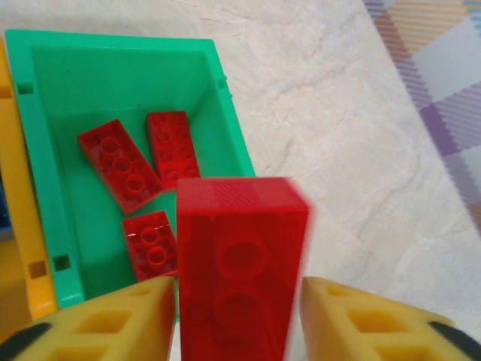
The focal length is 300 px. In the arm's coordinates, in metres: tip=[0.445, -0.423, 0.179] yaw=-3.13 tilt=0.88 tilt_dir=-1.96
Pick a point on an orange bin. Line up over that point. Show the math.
Orange bin: at (15, 189)
Spot straight below the gripper: (238, 293)
Error right in the picture ≈ -0.080 m
Error up in the picture ≈ 0.045 m
Picture right, in the arm's axes = (cos(yaw), sin(yaw)) = (cos(-3.13), sin(-3.13)) = (-1.000, -0.012)
Picture up, in the arm's axes = (-sin(yaw), cos(yaw)) = (0.012, -1.000)
Move = error right · picture right + error up · picture up = -0.080 · (-1.000, -0.012) + 0.045 · (0.012, -1.000) = (0.081, -0.044) m
Goal = tip + move = (0.445, -0.423) + (0.081, -0.044) = (0.526, -0.467) m
Length of the move = √(0.081² + (-0.044)²) = 0.092 m
Lined up before the move (within 0.02 m)? 0.092 ≥ 0.02, so no
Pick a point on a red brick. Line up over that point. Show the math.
Red brick: at (240, 241)
Spot straight below the gripper: (238, 293)
Error right in the picture ≈ -0.008 m
Error up in the picture ≈ 0.013 m
Picture right, in the arm's axes = (cos(yaw), sin(yaw)) = (cos(-3.13), sin(-3.13)) = (-1.000, -0.012)
Picture up, in the arm's axes = (-sin(yaw), cos(yaw)) = (0.012, -1.000)
Move = error right · picture right + error up · picture up = -0.008 · (-1.000, -0.012) + 0.013 · (0.012, -1.000) = (0.008, -0.013) m
Goal = tip + move = (0.445, -0.423) + (0.008, -0.013) = (0.453, -0.436) m
Length of the move = √(0.008² + (-0.013)²) = 0.015 m
Lined up before the move (within 0.02 m)? 0.015 < 0.02, so yes
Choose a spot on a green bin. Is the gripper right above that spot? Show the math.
Green bin: at (113, 41)
Spot straight below the gripper: (238, 293)
Error right in the picture ≈ -0.049 m
Error up in the picture ≈ 0.140 m
Picture right, in the arm's axes = (cos(yaw), sin(yaw)) = (cos(-3.13), sin(-3.13)) = (-1.000, -0.012)
Picture up, in the arm's axes = (-sin(yaw), cos(yaw)) = (0.012, -1.000)
Move = error right · picture right + error up · picture up = -0.049 · (-1.000, -0.012) + 0.140 · (0.012, -1.000) = (0.051, -0.139) m
Goal = tip + move = (0.445, -0.423) + (0.051, -0.139) = (0.496, -0.562) m
Length of the move = √(0.051² + (-0.139)²) = 0.148 m
Lined up (within 0.02 m)? 0.148 ≥ 0.02, so no
